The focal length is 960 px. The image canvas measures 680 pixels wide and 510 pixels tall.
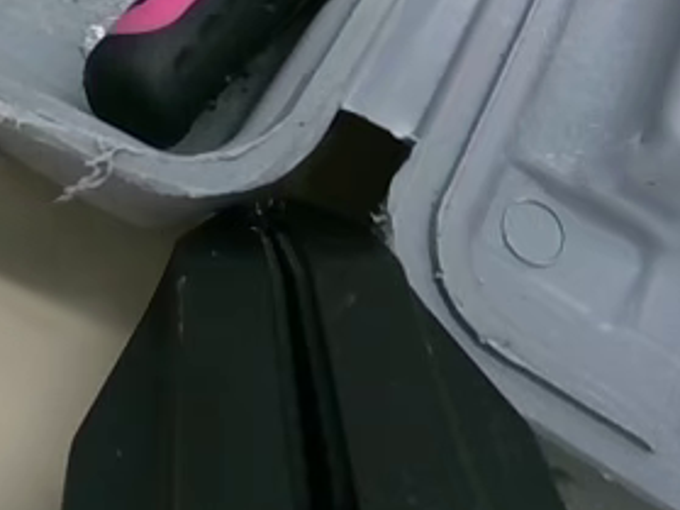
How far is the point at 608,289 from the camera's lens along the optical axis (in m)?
0.106

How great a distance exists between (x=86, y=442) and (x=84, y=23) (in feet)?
0.174

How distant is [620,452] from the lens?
0.091 meters

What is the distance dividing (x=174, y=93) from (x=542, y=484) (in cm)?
4.8

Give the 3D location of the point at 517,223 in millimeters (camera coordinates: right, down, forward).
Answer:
(18, -4, 104)

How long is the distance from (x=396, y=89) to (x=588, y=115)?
0.026 meters

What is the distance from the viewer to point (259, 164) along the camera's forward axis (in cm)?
8.7

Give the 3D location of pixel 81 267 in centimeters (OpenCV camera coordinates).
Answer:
(-2.8, 0.1, 10.0)

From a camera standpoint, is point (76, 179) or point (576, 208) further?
point (576, 208)

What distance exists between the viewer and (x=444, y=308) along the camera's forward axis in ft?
0.294

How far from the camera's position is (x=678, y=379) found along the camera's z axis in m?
0.098

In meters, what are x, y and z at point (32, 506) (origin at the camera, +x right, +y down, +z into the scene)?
(-0.030, 0.024, 0.092)

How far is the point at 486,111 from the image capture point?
98 millimetres

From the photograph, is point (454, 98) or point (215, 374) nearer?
point (215, 374)

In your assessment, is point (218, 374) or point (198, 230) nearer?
point (218, 374)

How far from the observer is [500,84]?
0.328 ft

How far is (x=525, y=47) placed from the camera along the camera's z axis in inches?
4.06

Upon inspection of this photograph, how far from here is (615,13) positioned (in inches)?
4.63

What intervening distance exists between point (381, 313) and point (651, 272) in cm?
4.4

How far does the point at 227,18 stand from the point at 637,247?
0.165 ft
